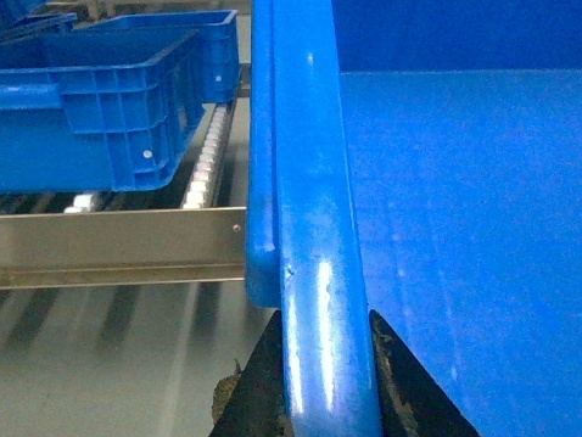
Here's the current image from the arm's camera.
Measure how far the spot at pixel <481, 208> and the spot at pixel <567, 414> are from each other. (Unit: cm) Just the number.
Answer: 11.1
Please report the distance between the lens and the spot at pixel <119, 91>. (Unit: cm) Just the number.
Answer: 58.1
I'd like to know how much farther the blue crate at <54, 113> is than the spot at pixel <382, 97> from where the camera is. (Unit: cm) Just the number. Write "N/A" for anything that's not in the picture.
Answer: 27.2
